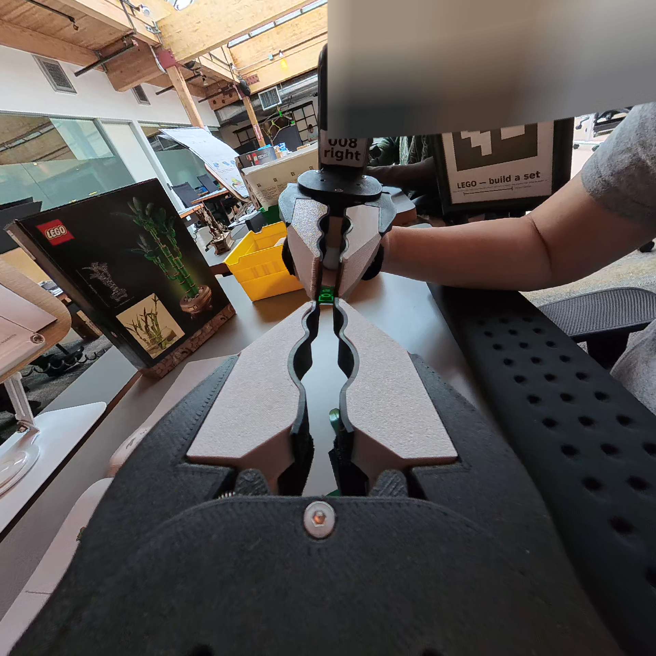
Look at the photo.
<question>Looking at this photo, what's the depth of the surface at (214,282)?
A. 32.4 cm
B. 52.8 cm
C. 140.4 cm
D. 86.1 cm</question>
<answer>B. 52.8 cm</answer>
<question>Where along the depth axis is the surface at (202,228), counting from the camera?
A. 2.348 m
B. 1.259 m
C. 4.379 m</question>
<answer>C. 4.379 m</answer>
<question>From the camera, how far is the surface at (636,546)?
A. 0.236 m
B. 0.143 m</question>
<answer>B. 0.143 m</answer>
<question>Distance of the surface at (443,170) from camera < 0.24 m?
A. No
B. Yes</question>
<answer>A. No</answer>
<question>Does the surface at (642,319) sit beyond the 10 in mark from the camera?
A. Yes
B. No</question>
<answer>A. Yes</answer>
